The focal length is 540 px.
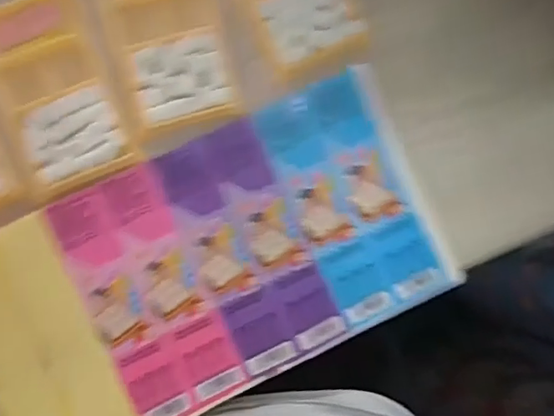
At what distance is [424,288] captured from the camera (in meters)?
0.406

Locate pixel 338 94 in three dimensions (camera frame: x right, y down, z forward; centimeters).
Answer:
(4.3, -8.2, 39.4)

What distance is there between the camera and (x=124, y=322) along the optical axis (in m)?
0.363

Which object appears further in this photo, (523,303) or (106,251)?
(523,303)

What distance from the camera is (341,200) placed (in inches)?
15.59

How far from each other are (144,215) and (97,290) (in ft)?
0.199

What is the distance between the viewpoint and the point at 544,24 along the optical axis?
1.436ft

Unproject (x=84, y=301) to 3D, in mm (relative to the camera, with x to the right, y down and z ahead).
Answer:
(-133, 64, 356)

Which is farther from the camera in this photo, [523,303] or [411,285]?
[523,303]

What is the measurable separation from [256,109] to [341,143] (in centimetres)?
6.7

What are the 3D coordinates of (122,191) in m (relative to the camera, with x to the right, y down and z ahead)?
(-0.108, -0.011, 0.362)

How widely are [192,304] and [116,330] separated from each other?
0.182 feet

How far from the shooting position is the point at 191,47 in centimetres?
36.5

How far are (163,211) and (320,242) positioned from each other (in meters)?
0.115

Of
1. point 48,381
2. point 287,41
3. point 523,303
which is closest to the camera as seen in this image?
point 48,381

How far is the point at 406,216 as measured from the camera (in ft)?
1.316

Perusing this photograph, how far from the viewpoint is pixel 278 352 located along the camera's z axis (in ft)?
1.253

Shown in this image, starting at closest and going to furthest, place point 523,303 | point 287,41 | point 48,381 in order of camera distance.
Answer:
point 48,381 < point 287,41 < point 523,303

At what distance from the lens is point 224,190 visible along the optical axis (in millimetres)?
375

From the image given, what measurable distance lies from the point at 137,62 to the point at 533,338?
860 millimetres

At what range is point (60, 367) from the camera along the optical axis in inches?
14.02

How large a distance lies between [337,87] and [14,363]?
294mm
